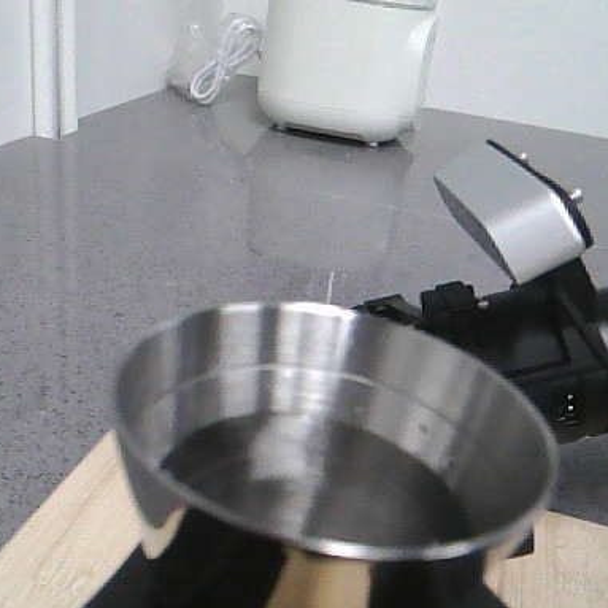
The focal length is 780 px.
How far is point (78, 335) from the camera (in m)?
0.47
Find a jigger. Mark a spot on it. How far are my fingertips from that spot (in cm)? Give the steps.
Where the fingertips would meet: pixel (291, 571), depth ≈ 11.6 cm
Jigger: pixel (334, 469), depth ≈ 10.5 cm
Ahead = object depth - fingertip depth = 10.5 - 11.6 = -1.1 cm
Right of the fingertips ≈ 0.6 cm
Down from the fingertips ≈ -1.7 cm
Total distance = √(ahead² + right² + down²) = √((-1.1)² + 0.6² + (-1.7)²) = 2.1 cm
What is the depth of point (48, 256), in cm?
56.3
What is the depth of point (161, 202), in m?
0.70
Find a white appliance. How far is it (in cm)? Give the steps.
Location: (345, 62)
Edge pixels: (261, 72), (426, 72)
Size in pixels = 426 - 261 = 165 px
Actual size ≈ 20.2 cm
Depth = focal length × actual size / size in pixels = 780 × 20.2 / 165 = 95.5 cm
